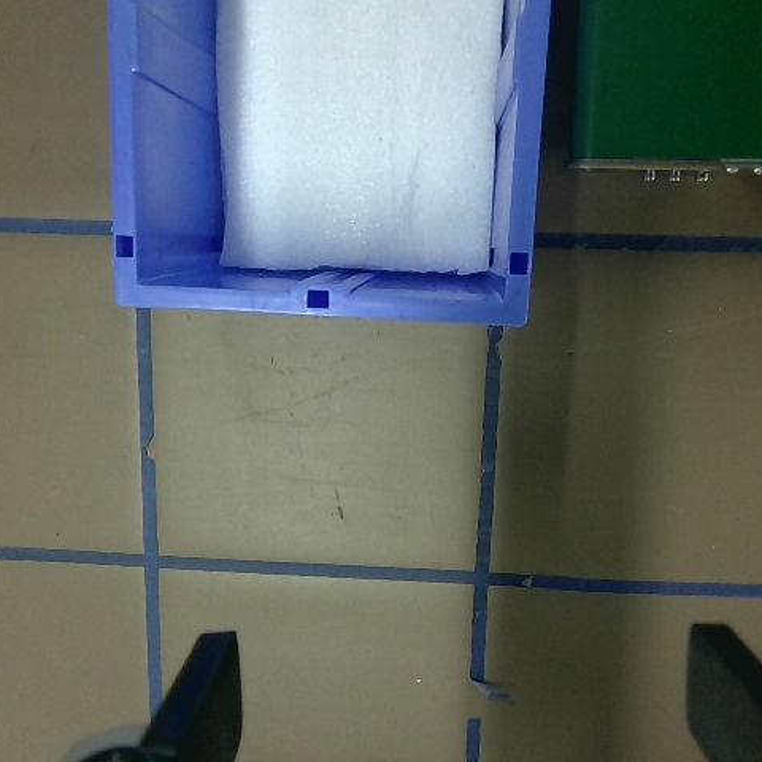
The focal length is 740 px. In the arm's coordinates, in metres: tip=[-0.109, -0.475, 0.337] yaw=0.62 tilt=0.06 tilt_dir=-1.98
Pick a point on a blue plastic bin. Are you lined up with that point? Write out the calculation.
Blue plastic bin: at (169, 207)
Going straight down, the gripper lands at: (448, 395)
Error right in the image ≈ -0.145 m
Error up in the image ≈ 0.120 m
Image right, in the arm's axes = (cos(yaw), sin(yaw)) = (cos(0.62), sin(0.62)) = (0.814, 0.581)
Image up, in the arm's axes = (-sin(yaw), cos(yaw)) = (-0.581, 0.814)
Move = error right × image right + error up × image up = -0.145 × (0.814, 0.581) + 0.120 × (-0.581, 0.814) = (-0.188, 0.013) m
Target = tip + move = (-0.109, -0.475) + (-0.188, 0.013) = (-0.297, -0.462) m
Distance to move = √((-0.188)² + 0.013²) = 0.188 m
Lined up (within 0.02 m)? 0.188 ≥ 0.02, so no
